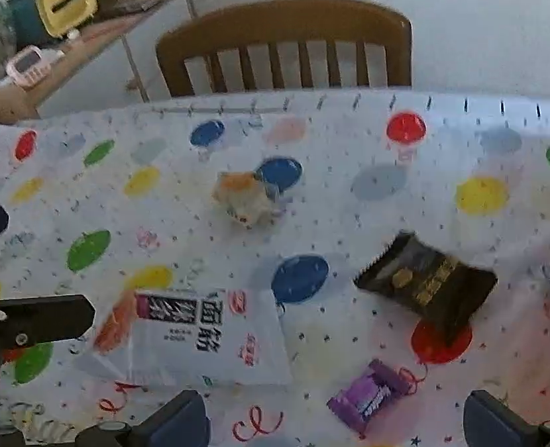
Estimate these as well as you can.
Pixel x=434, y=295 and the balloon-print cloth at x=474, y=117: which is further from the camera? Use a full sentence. Out of pixel x=434, y=295 and the balloon-print cloth at x=474, y=117, the one further from the camera is the balloon-print cloth at x=474, y=117.
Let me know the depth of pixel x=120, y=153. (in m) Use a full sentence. The estimated depth of pixel x=120, y=153 from the camera is 0.548 m.
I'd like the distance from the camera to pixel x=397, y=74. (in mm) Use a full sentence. Relative to the camera, pixel x=397, y=74 sits at a depth of 754 mm.
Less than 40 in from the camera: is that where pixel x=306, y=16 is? yep
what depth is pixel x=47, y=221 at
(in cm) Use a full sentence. Looking through the camera, pixel x=47, y=221 is about 48.3 cm away.
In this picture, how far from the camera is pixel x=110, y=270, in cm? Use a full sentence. The depth of pixel x=110, y=270 is 39.8 cm.
